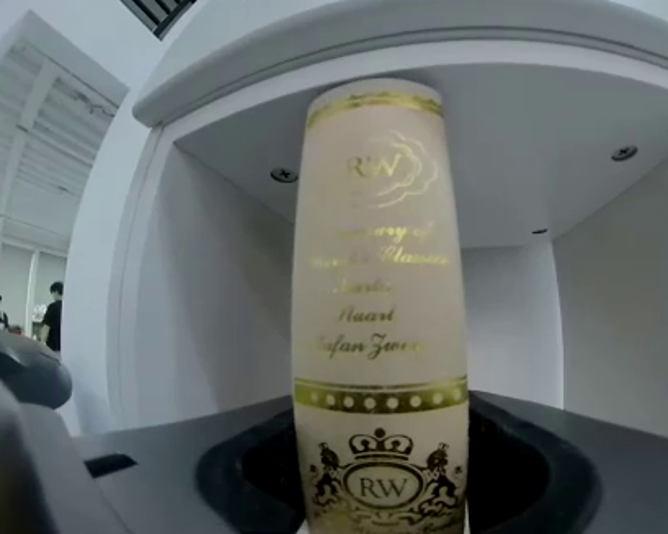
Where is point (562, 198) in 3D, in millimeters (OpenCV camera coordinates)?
(152, -50, 119)

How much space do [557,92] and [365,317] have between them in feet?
0.336

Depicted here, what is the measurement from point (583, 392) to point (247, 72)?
12.97 inches

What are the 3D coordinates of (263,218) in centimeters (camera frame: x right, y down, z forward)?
(-4.7, -3.2, 16.5)

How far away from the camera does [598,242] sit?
125 mm

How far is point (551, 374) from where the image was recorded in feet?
0.595

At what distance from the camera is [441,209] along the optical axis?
6.2cm

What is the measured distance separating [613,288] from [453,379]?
182mm

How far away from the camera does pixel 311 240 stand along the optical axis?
0.221 ft

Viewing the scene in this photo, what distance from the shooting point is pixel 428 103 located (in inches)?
2.66

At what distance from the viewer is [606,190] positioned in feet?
0.313

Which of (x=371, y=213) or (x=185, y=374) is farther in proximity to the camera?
(x=185, y=374)

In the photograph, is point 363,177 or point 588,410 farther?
point 588,410

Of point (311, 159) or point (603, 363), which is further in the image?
point (603, 363)

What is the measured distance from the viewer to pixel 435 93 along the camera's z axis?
6.6 cm

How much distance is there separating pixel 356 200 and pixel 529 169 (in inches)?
4.30

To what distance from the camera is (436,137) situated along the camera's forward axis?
2.61 inches

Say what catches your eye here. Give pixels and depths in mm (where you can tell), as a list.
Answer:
- cream book (374, 348): 55 mm
- shelf (645, 314)
